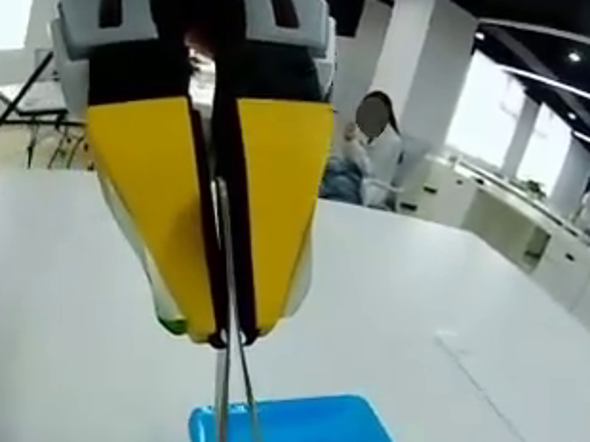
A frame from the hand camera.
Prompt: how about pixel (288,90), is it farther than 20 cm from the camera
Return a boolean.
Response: false

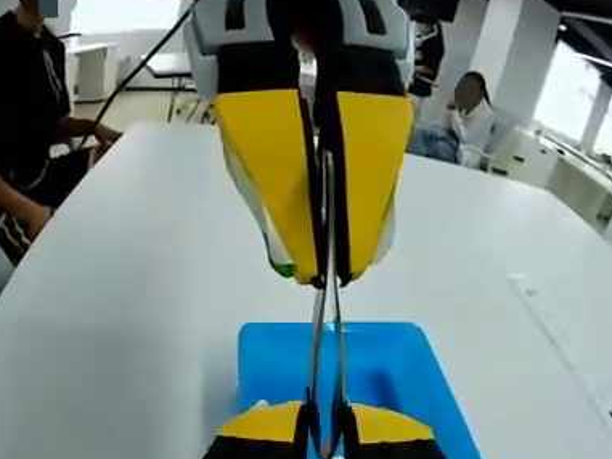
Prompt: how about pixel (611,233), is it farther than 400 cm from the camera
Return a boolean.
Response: false

